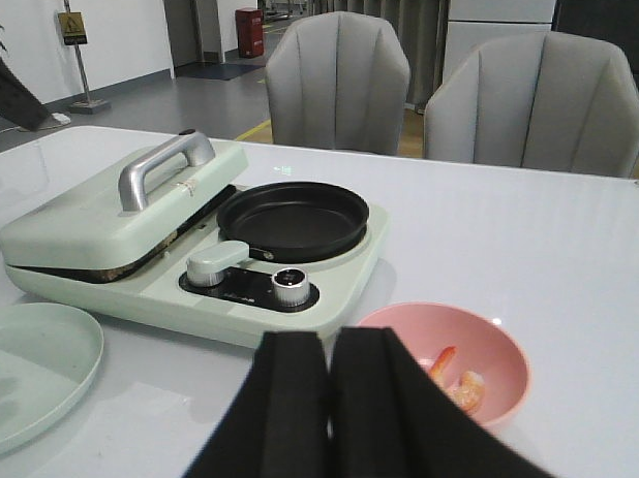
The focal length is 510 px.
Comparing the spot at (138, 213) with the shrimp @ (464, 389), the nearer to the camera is the shrimp @ (464, 389).
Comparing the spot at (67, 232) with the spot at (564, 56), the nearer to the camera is the spot at (67, 232).
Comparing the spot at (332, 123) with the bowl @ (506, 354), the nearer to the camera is the bowl @ (506, 354).
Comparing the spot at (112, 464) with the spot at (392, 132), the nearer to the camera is the spot at (112, 464).
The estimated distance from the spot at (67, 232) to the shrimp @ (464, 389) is 37 centimeters.
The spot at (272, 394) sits 9 centimeters from the camera.
